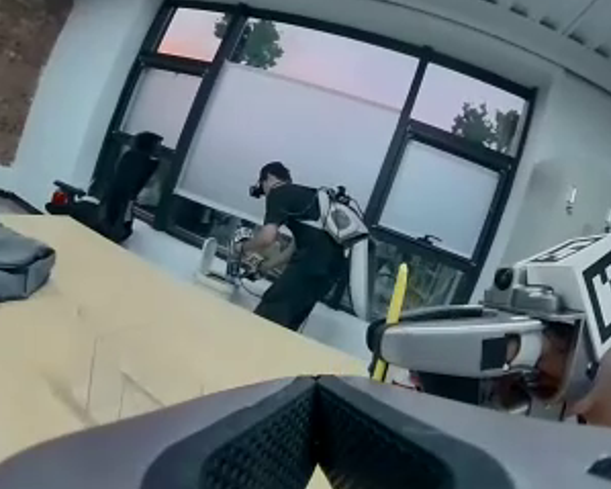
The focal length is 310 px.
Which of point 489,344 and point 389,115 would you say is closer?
point 489,344

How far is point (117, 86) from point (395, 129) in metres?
2.682

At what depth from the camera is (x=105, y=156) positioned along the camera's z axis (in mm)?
2786

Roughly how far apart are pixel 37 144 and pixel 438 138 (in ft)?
12.955

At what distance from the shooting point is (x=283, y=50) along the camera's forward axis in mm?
2461

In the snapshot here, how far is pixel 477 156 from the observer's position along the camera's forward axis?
215.6 cm

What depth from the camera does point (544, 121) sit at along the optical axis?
181.5 centimetres

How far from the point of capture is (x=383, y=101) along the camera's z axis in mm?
2316

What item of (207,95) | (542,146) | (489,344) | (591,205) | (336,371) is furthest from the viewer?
(207,95)

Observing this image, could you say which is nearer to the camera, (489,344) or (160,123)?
(489,344)

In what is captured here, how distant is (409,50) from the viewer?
2.231m

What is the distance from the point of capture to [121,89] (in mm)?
2647

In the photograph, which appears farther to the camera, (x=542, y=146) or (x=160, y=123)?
(x=160, y=123)

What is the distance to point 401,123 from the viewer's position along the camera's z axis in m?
2.268

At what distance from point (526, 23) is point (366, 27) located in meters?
1.277

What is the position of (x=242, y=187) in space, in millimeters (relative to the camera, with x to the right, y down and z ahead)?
(-542, -486, 2578)

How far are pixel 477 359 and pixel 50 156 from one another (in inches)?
148.43

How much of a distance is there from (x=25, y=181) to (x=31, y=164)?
0.200m

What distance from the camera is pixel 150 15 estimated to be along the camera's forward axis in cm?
251.3

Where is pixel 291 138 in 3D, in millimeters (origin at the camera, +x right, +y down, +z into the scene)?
(-122, -883, 2474)

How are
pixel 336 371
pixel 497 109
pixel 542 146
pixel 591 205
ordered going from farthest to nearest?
pixel 497 109 → pixel 542 146 → pixel 591 205 → pixel 336 371

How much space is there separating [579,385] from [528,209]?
2024mm

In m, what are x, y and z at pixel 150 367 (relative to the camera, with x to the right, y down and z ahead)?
(-0.177, 0.142, 0.324)
